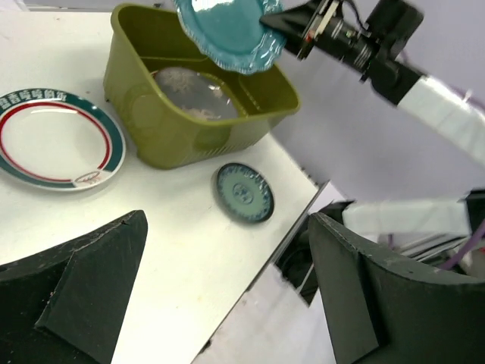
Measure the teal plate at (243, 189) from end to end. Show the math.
True size ≈ 14.9 cm
Edge pixels: (223, 166), (265, 220)
Apparent size = √((265 - 223)² + (220 - 166)²) = 68 px
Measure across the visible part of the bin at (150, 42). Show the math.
True size ≈ 34.3 cm
Edge pixels: (108, 61), (258, 139)
Apparent size = √((258 - 108)² + (139 - 61)²) = 169 px
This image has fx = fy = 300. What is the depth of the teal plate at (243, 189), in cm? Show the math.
Depth = focal length · true size / apparent size = 300 · 14.9 / 68 = 65.7 cm
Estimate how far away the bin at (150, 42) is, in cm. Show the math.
Depth = focal length · true size / apparent size = 300 · 34.3 / 169 = 60.9 cm
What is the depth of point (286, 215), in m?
0.70
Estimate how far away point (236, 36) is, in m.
0.48
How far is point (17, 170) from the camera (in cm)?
41.4
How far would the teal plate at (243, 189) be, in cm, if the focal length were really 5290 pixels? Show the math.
Depth = focal length · true size / apparent size = 5290 · 14.9 / 68 = 1159.1 cm
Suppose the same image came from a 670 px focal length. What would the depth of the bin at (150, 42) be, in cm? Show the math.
Depth = focal length · true size / apparent size = 670 · 34.3 / 169 = 136.0 cm
